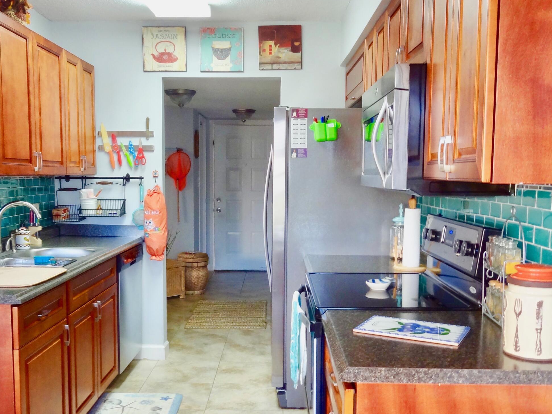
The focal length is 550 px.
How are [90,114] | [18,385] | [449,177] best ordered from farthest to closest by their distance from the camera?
1. [90,114]
2. [18,385]
3. [449,177]

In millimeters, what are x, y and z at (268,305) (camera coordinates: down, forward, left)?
(962, 5333, 71)

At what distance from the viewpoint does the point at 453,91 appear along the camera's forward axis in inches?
61.5

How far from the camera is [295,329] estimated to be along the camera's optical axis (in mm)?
2452

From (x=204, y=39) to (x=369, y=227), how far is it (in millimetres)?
1734

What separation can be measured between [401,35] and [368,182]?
64 centimetres

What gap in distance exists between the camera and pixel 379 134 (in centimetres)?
220

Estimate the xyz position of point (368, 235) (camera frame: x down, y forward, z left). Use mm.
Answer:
(157, 3059, -508)

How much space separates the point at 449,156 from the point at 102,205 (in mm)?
2717

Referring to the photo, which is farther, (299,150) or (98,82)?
(98,82)

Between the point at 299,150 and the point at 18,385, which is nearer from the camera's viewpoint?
the point at 18,385

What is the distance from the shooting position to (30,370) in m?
2.04

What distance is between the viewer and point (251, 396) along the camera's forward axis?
125 inches

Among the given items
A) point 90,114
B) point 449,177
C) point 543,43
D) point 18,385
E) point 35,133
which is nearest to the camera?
point 543,43

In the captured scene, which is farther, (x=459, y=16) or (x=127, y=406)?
(x=127, y=406)

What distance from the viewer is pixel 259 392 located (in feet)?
10.6

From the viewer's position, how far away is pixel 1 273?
224cm

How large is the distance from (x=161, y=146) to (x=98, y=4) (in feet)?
3.12

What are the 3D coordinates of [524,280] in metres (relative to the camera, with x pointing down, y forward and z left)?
(0.18, 1.33, -0.59)

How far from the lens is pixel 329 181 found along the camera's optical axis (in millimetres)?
3048

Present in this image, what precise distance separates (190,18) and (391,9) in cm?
162

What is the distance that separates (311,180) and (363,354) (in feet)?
5.80

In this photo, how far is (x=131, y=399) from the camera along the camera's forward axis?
3093 mm
